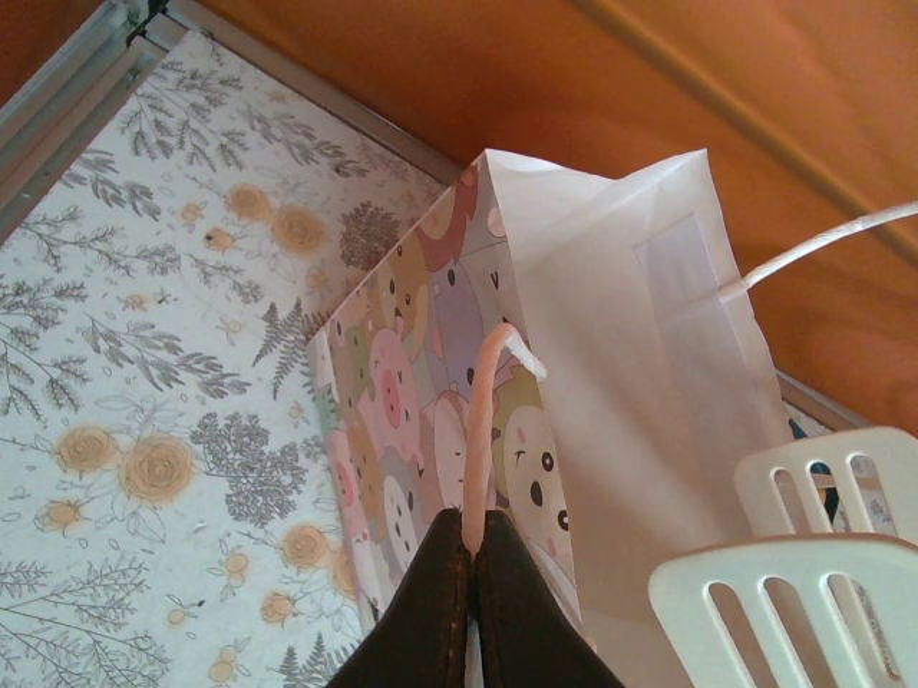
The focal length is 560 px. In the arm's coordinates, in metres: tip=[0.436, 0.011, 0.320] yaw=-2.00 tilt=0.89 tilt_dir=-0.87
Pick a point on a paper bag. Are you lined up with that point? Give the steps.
Paper bag: pixel (607, 271)
Where the gripper would land if lowered vertically: (246, 529)
Offset right in the image: about 0.105 m
Offset up in the image: about 0.103 m
Image right, in the arm's axes = (cos(yaw), sin(yaw)) = (cos(-2.00), sin(-2.00)) = (-0.416, -0.909)
Image up, in the arm's axes = (-sin(yaw), cos(yaw)) = (0.909, -0.416)
Move = offset right * image right + offset up * image up = 0.105 * (-0.416, -0.909) + 0.103 * (0.909, -0.416) = (0.050, -0.138) m
New position = tip + move = (0.436, 0.011) + (0.050, -0.138) = (0.486, -0.127) m
Length of the move = sqrt(0.050^2 + (-0.138)^2) = 0.147 m
Lined up (within 0.02 m)? 0.147 >= 0.02, so no
